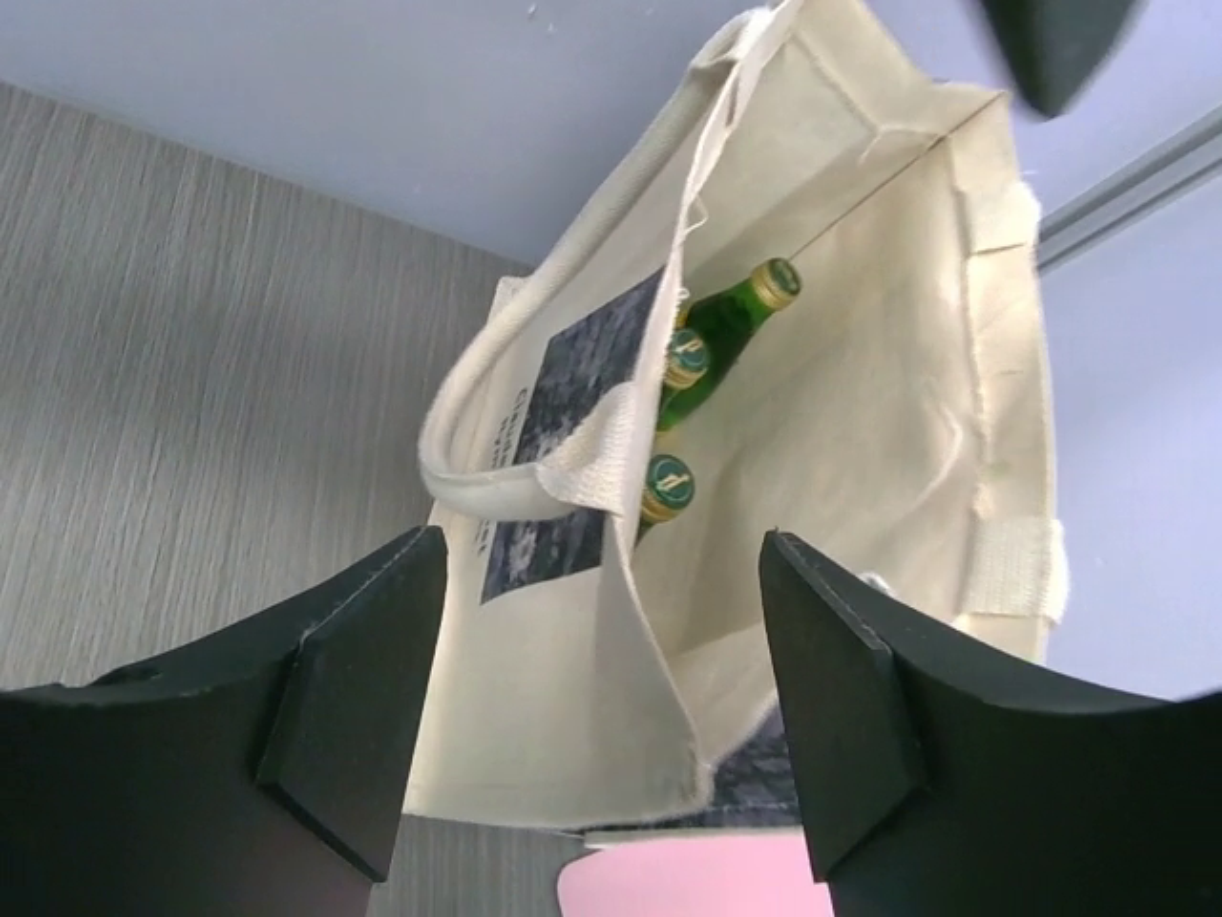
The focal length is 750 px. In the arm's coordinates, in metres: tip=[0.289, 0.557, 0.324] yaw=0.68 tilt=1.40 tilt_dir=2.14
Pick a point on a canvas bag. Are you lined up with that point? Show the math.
Canvas bag: pixel (875, 428)
Spot straight below the gripper: (282, 731)
Offset right in the picture ≈ 0.198 m
Offset up in the picture ≈ 0.127 m
Picture right, in the arm's axes = (cos(yaw), sin(yaw)) = (cos(0.68), sin(0.68)) = (0.778, 0.629)
Picture up, in the arm's axes = (-sin(yaw), cos(yaw)) = (-0.629, 0.778)
Move = offset right × picture right + offset up × picture up = 0.198 × (0.778, 0.629) + 0.127 × (-0.629, 0.778) = (0.074, 0.223) m
New position = tip + move = (0.289, 0.557) + (0.074, 0.223) = (0.363, 0.780) m
Length of the move = √(0.074² + 0.223²) = 0.235 m
Lined up (within 0.02 m)? 0.235 ≥ 0.02, so no
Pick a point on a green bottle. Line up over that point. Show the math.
Green bottle: pixel (728, 316)
Spot straight below the gripper: (282, 731)
Offset right in the picture ≈ 0.173 m
Offset up in the picture ≈ 0.229 m
Picture right, in the arm's axes = (cos(yaw), sin(yaw)) = (cos(0.68), sin(0.68)) = (0.778, 0.629)
Picture up, in the arm's axes = (-sin(yaw), cos(yaw)) = (-0.629, 0.778)
Move = offset right × picture right + offset up × picture up = 0.173 × (0.778, 0.629) + 0.229 × (-0.629, 0.778) = (-0.009, 0.287) m
New position = tip + move = (0.289, 0.557) + (-0.009, 0.287) = (0.280, 0.844) m
Length of the move = √((-0.009)² + 0.287²) = 0.287 m
Lined up already (within 0.02 m)? 0.287 ≥ 0.02, so no
